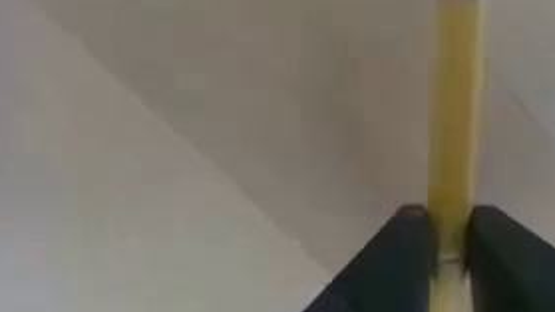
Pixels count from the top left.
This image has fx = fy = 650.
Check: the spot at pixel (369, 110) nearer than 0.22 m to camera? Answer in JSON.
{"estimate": true}

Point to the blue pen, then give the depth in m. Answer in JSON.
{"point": null, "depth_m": null}

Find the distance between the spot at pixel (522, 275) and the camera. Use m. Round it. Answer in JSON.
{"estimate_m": 0.08}

